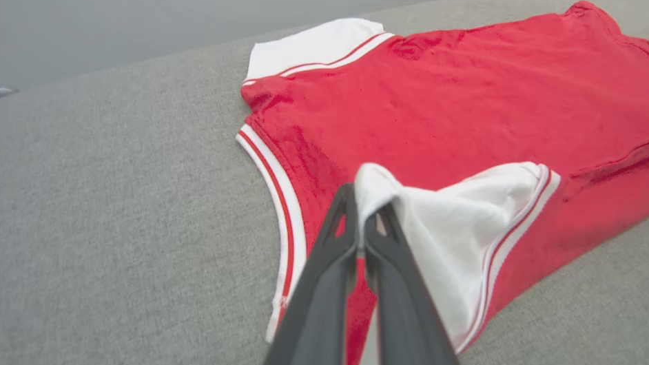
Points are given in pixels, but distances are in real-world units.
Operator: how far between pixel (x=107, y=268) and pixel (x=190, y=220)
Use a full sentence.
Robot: A straight line from pixel (x=107, y=268) to pixel (x=190, y=220) would be 5.4 centimetres long.
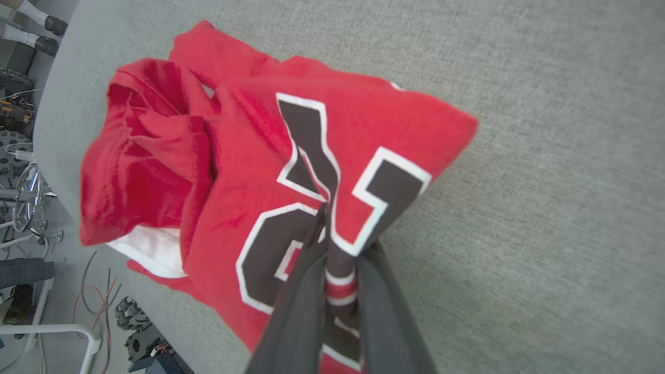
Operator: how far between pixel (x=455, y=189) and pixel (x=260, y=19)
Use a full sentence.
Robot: A straight line from pixel (x=455, y=189) to pixel (x=260, y=19) would be 17.1 centimetres long.
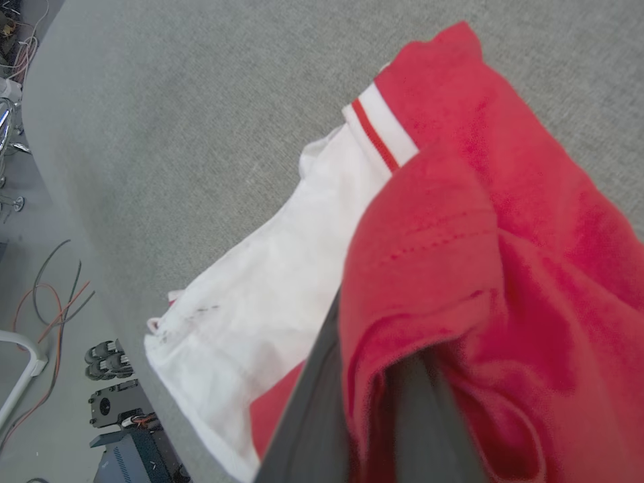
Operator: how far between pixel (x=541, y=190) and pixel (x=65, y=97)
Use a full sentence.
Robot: A straight line from pixel (x=541, y=190) to pixel (x=65, y=97) would be 38.6 centimetres long.
